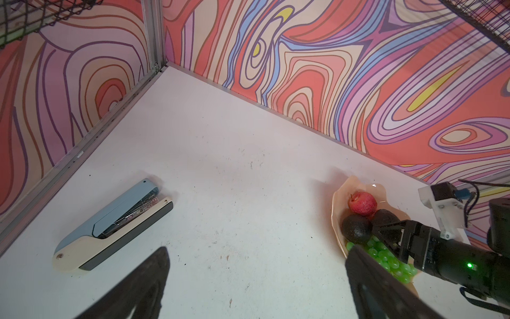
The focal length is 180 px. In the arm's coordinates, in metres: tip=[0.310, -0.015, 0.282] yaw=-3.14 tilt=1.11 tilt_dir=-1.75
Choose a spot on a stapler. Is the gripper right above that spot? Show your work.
Stapler: pixel (137, 208)
Going straight down, the gripper lands at: (197, 282)
Offset right in the image ≈ -0.118 m
Offset up in the image ≈ 0.095 m
Image right, in the arm's axes = (cos(yaw), sin(yaw)) = (cos(-3.14), sin(-3.14)) = (-1.000, -0.002)
Image up, in the arm's axes = (-sin(yaw), cos(yaw)) = (0.002, -1.000)
Move = offset right · image right + offset up · image up = -0.118 · (-1.000, -0.002) + 0.095 · (0.002, -1.000) = (0.118, -0.095) m
Goal = tip + move = (0.310, -0.015) + (0.118, -0.095) = (0.428, -0.110) m
Distance to move = √(0.118² + (-0.095)²) = 0.151 m
Lined up (within 0.02 m)? 0.151 ≥ 0.02, so no
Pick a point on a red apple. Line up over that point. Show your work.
Red apple: pixel (362, 203)
Going straight down, the gripper lands at: (197, 282)
Offset right in the image ≈ 0.358 m
Offset up in the image ≈ 0.152 m
Image right, in the arm's axes = (cos(yaw), sin(yaw)) = (cos(-3.14), sin(-3.14)) = (-1.000, -0.002)
Image up, in the arm's axes = (-sin(yaw), cos(yaw)) = (0.002, -1.000)
Move = offset right · image right + offset up · image up = 0.358 · (-1.000, -0.002) + 0.152 · (0.002, -1.000) = (-0.358, -0.153) m
Goal = tip + move = (0.310, -0.015) + (-0.358, -0.153) = (-0.048, -0.168) m
Distance to move = √((-0.358)² + (-0.153)²) = 0.389 m
Lined up before the move (within 0.02 m)? 0.389 ≥ 0.02, so no
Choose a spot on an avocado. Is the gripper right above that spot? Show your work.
Avocado: pixel (356, 225)
Going straight down, the gripper lands at: (197, 282)
Offset right in the image ≈ 0.323 m
Offset up in the image ≈ 0.101 m
Image right, in the arm's axes = (cos(yaw), sin(yaw)) = (cos(-3.14), sin(-3.14)) = (-1.000, -0.002)
Image up, in the arm's axes = (-sin(yaw), cos(yaw)) = (0.002, -1.000)
Move = offset right · image right + offset up · image up = 0.323 · (-1.000, -0.002) + 0.101 · (0.002, -1.000) = (-0.323, -0.102) m
Goal = tip + move = (0.310, -0.015) + (-0.323, -0.102) = (-0.013, -0.117) m
Distance to move = √((-0.323)² + (-0.102)²) = 0.339 m
Lined up (within 0.02 m)? 0.339 ≥ 0.02, so no
